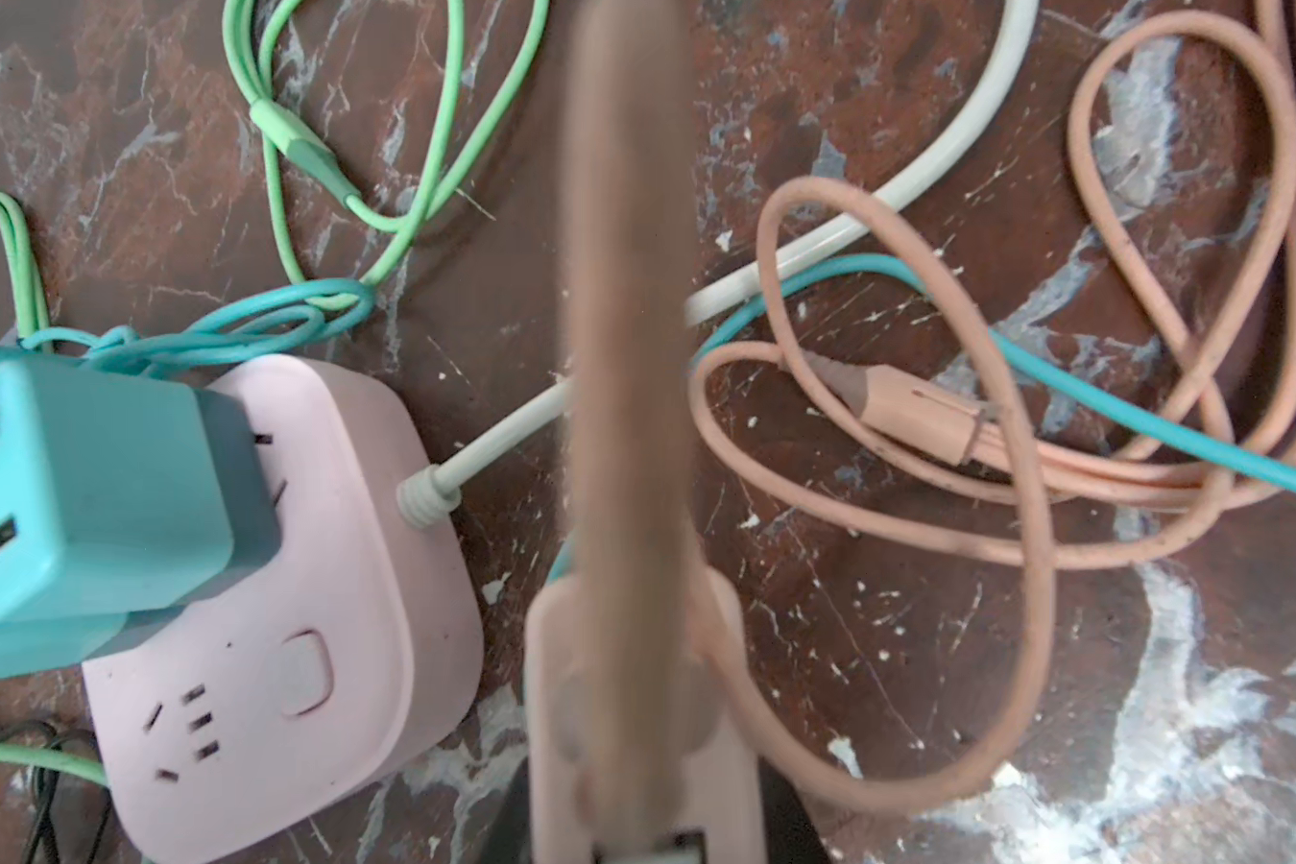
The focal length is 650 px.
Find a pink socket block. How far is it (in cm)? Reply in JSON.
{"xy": [303, 681], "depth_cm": 14.0}
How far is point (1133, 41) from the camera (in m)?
0.128
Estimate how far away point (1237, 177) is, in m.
0.121
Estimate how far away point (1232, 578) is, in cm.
11.6
